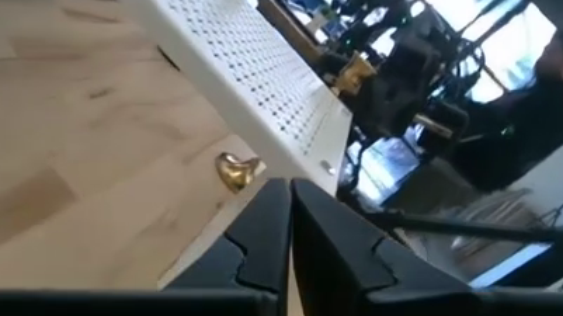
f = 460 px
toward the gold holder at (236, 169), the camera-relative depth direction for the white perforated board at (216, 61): farther
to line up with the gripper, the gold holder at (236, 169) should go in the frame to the right.
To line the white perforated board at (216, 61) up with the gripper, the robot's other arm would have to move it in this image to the right.
